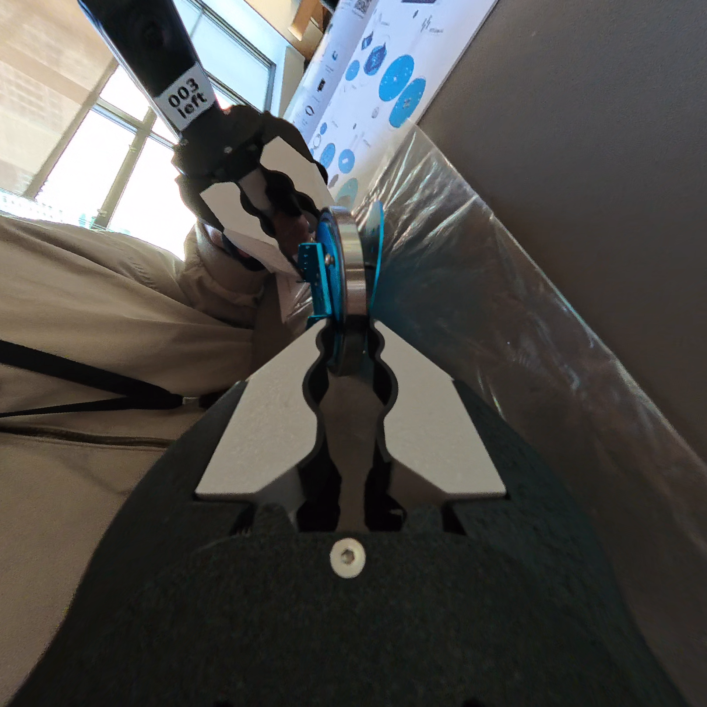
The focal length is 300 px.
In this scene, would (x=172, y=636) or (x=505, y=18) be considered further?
(x=505, y=18)

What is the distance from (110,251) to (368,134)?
30.0cm

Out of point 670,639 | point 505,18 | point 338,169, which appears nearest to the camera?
point 670,639

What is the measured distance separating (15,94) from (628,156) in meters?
2.64

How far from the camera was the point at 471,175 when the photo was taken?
15.0 centimetres

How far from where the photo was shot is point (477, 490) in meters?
0.06

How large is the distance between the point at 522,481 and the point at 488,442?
0.037 feet

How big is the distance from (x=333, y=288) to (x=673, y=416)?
0.12 metres

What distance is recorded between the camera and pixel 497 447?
0.07 m

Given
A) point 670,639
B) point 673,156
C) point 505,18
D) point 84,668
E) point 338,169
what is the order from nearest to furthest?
point 84,668, point 670,639, point 673,156, point 505,18, point 338,169

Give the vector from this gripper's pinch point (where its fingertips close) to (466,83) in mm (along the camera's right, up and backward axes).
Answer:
(66, 140, -19)

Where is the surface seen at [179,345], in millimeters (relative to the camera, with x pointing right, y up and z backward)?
(-185, 8, -314)

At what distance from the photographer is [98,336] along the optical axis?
0.900 ft

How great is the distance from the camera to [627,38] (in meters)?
0.11

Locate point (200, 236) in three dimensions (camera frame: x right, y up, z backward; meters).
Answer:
(-0.157, 0.120, -0.305)

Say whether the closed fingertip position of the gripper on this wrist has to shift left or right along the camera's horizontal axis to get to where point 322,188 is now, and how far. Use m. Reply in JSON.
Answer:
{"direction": "left", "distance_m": 0.020}

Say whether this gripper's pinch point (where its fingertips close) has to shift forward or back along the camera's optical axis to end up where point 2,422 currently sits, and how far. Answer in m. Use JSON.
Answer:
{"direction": "forward", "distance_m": 0.064}

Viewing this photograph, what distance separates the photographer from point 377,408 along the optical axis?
16.3 centimetres

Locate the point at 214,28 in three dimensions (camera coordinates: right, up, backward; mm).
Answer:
(-1558, 3632, -3315)

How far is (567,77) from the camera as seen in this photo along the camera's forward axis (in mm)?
122

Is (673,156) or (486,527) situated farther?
(673,156)

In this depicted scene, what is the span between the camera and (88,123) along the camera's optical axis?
6.417 feet

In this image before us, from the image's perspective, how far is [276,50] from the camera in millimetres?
3654

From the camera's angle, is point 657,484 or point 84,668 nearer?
point 84,668

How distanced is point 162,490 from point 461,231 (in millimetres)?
154

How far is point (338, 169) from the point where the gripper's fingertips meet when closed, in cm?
20.8

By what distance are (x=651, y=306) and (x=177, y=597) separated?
5.07 inches
